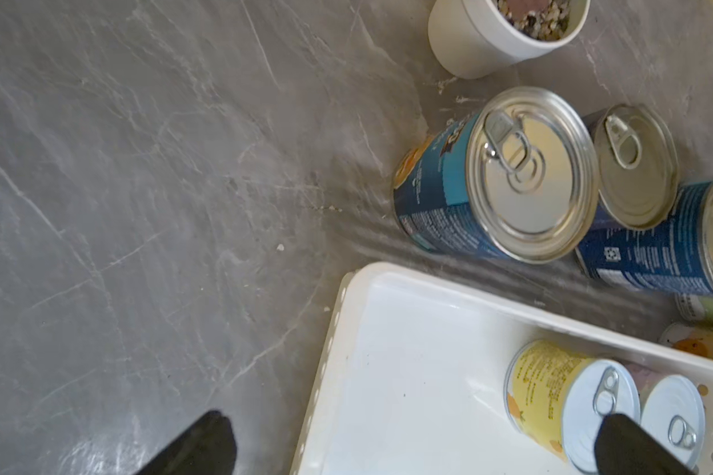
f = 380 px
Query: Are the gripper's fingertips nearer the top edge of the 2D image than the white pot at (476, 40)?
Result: No.
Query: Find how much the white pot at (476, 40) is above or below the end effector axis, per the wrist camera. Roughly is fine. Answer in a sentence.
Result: The TCP, moving up or down in the tool frame to center on the white pot at (476, 40), needs to go 3 in up.
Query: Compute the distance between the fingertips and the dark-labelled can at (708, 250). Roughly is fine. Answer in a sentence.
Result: The distance separating the dark-labelled can at (708, 250) from the fingertips is 10 in.
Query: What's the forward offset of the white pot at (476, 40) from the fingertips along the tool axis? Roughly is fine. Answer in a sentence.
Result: Along the gripper's pointing direction, the white pot at (476, 40) lies ahead of the fingertips by 8 in.
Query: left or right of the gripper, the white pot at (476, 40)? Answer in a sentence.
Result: In the photo, the white pot at (476, 40) is found to the right of the gripper.
